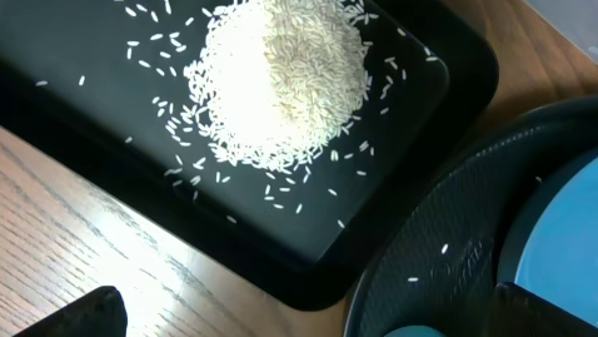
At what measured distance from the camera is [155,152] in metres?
0.247

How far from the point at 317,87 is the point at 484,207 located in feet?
0.467

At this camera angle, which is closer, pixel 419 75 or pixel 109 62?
pixel 109 62

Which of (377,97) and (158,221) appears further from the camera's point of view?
(377,97)

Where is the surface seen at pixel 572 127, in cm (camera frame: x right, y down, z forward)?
(19.0, -2.9, 27.5)

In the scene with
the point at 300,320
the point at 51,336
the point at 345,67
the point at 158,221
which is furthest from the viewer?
the point at 300,320

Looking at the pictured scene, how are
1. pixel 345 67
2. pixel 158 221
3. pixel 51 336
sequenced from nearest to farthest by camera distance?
pixel 51 336 < pixel 158 221 < pixel 345 67

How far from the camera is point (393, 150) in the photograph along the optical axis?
0.865ft

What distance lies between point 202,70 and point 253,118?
0.041m

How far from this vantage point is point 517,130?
0.269m

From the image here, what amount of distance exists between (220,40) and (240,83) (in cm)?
2.7

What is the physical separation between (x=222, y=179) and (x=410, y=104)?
0.129 m

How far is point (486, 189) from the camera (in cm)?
27.5

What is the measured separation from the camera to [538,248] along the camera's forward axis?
0.922ft

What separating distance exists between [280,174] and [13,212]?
0.534ft

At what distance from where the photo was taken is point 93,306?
0.273ft

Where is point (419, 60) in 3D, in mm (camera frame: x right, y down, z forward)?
(77, -68, 256)

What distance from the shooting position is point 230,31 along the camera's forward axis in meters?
0.240

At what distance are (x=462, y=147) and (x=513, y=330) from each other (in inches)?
8.00

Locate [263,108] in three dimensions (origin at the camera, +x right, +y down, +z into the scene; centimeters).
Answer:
(-2.2, -3.7, 25.0)

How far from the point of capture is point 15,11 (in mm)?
227

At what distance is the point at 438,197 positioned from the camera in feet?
0.889

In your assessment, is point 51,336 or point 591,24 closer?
point 51,336
